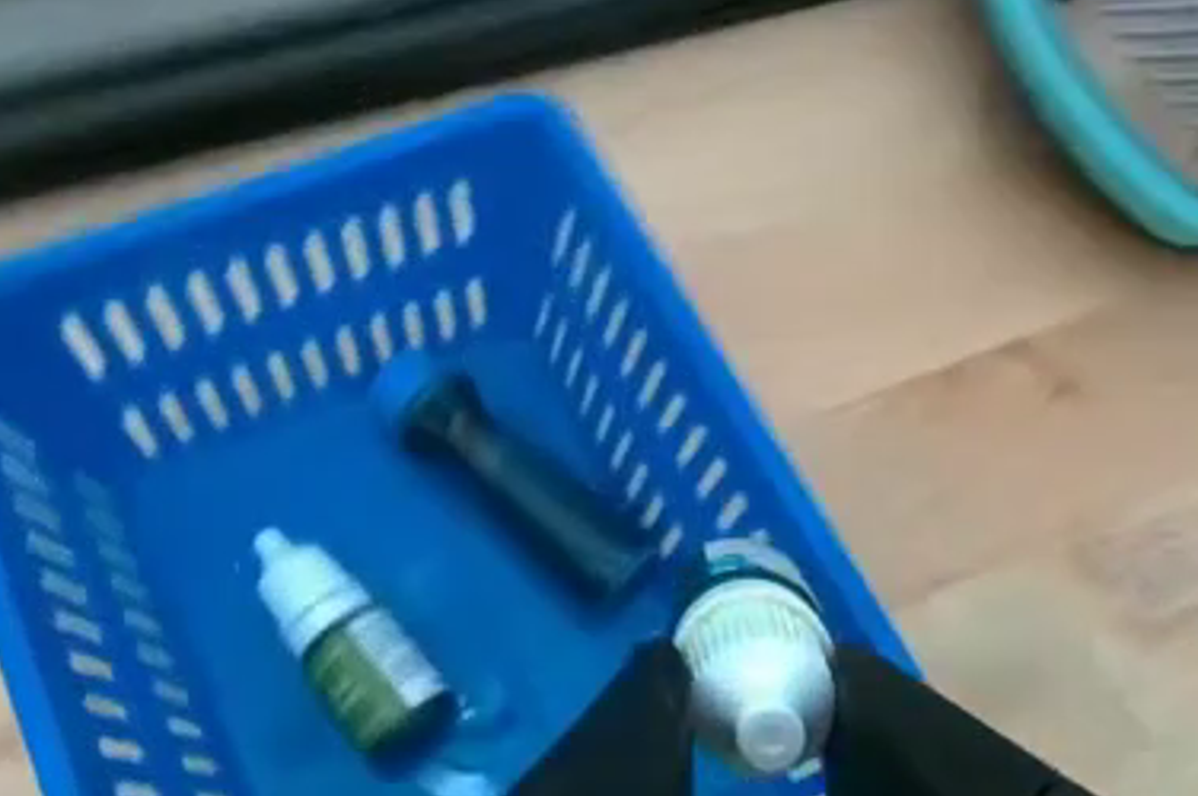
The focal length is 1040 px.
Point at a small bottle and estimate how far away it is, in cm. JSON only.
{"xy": [759, 676], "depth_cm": 9.8}
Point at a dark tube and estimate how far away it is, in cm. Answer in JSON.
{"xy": [524, 488], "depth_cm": 20.4}
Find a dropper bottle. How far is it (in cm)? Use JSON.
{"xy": [348, 647], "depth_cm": 18.2}
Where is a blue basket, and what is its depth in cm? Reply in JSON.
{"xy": [43, 396], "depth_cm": 17.7}
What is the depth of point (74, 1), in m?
0.253
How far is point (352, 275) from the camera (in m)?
0.195
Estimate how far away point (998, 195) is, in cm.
26.6
